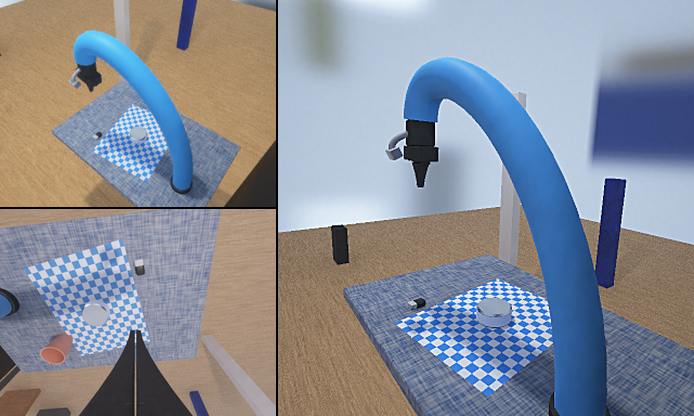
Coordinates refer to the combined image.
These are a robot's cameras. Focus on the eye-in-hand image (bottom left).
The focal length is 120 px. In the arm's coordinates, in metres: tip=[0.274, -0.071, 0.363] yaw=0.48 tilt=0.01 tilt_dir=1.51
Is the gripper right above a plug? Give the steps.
Plug: at (139, 267)
Going straight down, the gripper lands at: (134, 269)
Error right in the picture ≈ 0.013 m
Error up in the picture ≈ 0.008 m
Picture right, in the arm's axes = (cos(yaw), sin(yaw)) = (cos(0.48), sin(0.48)) = (0.887, 0.462)
Picture up, in the arm's axes = (-sin(yaw), cos(yaw)) = (-0.462, 0.887)
Move = error right × picture right + error up × picture up = 0.013 × (0.887, 0.462) + 0.008 × (-0.462, 0.887) = (0.008, 0.013) m
New position = tip + move = (0.274, -0.071) + (0.008, 0.013) = (0.282, -0.058) m
Distance to move = √(0.008² + 0.013²) = 0.015 m
Lined up (within 0.02 m)? 0.015 < 0.02, so yes
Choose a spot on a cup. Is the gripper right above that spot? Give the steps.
Cup: at (58, 344)
Going straight down, the gripper lands at: (134, 269)
Error right in the picture ≈ -0.251 m
Error up in the picture ≈ -0.226 m
Picture right, in the arm's axes = (cos(yaw), sin(yaw)) = (cos(0.48), sin(0.48)) = (0.887, 0.462)
Picture up, in the arm's axes = (-sin(yaw), cos(yaw)) = (-0.462, 0.887)
Move = error right × picture right + error up × picture up = -0.251 × (0.887, 0.462) + (-0.226) × (-0.462, 0.887) = (-0.118, -0.316) m
New position = tip + move = (0.274, -0.071) + (-0.118, -0.316) = (0.156, -0.387) m
Distance to move = √((-0.118)² + (-0.316)²) = 0.337 m
Lined up (within 0.02 m)? 0.337 ≥ 0.02, so no
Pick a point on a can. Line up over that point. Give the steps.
Can: at (95, 313)
Going straight down, the gripper lands at: (134, 269)
Error right in the picture ≈ -0.121 m
Error up in the picture ≈ -0.125 m
Picture right, in the arm's axes = (cos(yaw), sin(yaw)) = (cos(0.48), sin(0.48)) = (0.887, 0.462)
Picture up, in the arm's axes = (-sin(yaw), cos(yaw)) = (-0.462, 0.887)
Move = error right × picture right + error up × picture up = -0.121 × (0.887, 0.462) + (-0.125) × (-0.462, 0.887) = (-0.050, -0.167) m
New position = tip + move = (0.274, -0.071) + (-0.050, -0.167) = (0.224, -0.238) m
Distance to move = √((-0.050)² + (-0.167)²) = 0.174 m
Lined up before the move (within 0.02 m)? 0.174 ≥ 0.02, so no
